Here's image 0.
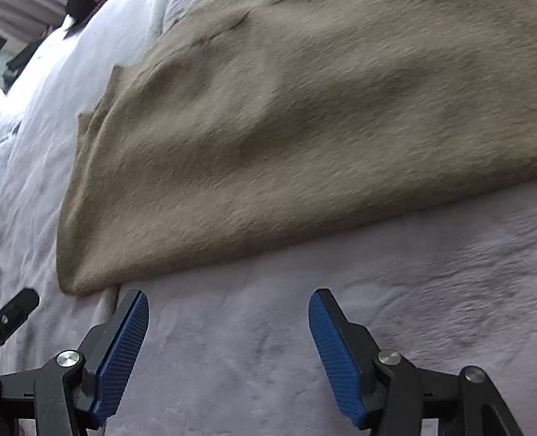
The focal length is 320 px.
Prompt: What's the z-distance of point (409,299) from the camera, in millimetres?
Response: About 112mm

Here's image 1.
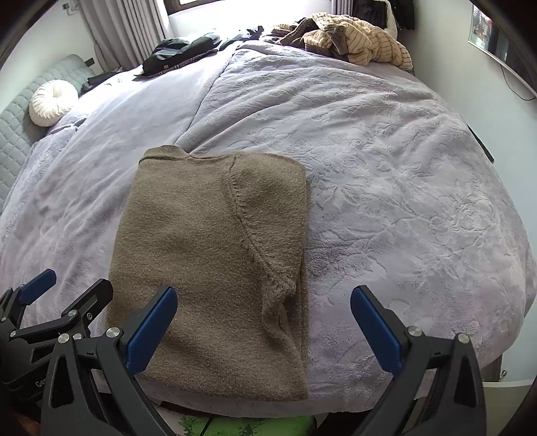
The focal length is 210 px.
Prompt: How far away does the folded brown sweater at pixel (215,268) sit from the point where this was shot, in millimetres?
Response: About 164mm

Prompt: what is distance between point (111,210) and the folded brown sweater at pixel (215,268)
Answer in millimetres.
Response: About 225mm

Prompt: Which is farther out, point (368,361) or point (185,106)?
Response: Point (185,106)

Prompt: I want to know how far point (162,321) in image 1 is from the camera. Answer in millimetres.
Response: About 87mm

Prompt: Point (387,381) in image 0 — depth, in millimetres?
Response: About 70mm

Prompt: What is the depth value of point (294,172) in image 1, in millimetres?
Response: About 227mm

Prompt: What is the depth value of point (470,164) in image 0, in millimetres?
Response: About 113mm

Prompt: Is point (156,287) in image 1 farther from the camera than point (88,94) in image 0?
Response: No

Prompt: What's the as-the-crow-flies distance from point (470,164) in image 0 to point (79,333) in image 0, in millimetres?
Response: About 295mm

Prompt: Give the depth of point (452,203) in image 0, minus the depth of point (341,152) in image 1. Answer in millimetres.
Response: -147mm

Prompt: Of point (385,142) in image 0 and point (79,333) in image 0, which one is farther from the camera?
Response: Point (79,333) in image 0

